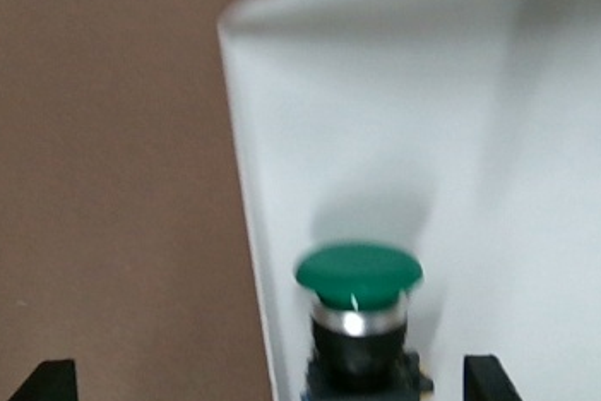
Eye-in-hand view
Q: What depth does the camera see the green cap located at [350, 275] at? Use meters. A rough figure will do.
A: about 0.25 meters
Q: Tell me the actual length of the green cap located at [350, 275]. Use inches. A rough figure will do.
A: about 2 inches
